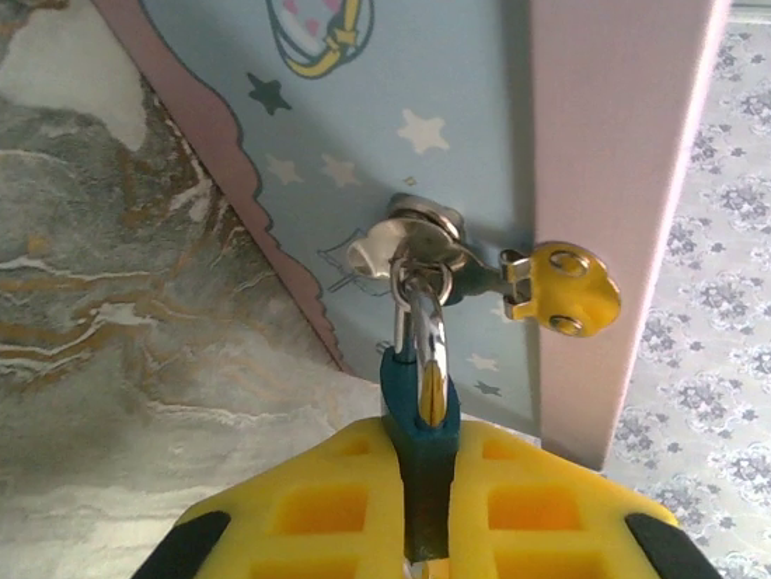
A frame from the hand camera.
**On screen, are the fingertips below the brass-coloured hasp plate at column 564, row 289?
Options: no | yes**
yes

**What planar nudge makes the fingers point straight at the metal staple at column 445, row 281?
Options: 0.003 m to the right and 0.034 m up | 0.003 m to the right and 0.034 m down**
0.003 m to the right and 0.034 m up

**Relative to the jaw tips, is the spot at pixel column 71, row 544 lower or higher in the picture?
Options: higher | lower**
lower

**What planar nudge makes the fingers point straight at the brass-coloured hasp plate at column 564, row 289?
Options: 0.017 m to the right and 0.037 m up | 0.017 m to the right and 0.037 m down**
0.017 m to the right and 0.037 m up

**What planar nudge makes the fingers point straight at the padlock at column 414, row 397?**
0.002 m to the left and 0.018 m up.

